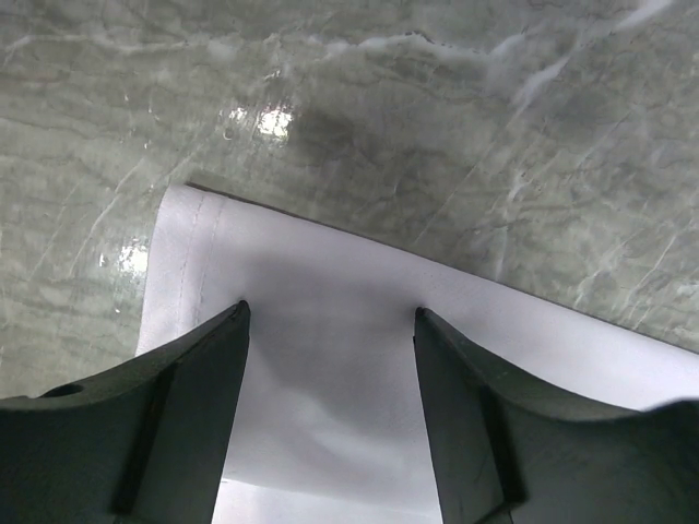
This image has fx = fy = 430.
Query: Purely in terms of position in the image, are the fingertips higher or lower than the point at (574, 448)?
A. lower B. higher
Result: B
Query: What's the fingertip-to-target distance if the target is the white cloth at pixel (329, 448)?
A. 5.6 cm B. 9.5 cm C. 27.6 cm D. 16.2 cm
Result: A
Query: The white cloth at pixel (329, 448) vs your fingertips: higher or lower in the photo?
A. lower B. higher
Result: A
